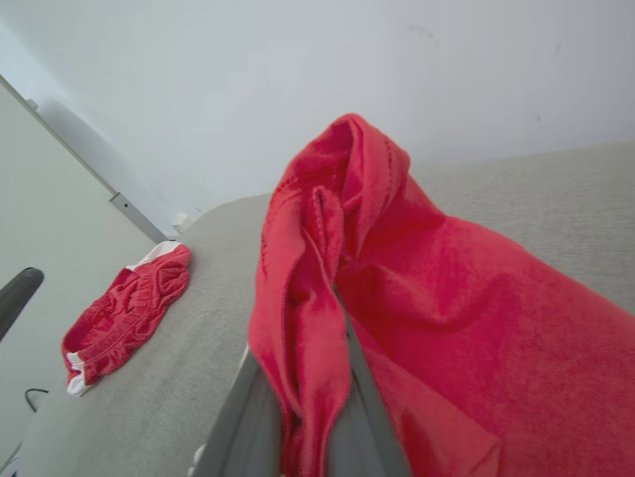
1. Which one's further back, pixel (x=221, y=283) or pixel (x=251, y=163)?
pixel (x=251, y=163)
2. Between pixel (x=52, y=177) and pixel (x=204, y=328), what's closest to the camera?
pixel (x=204, y=328)
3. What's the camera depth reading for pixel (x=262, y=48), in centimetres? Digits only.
61.7
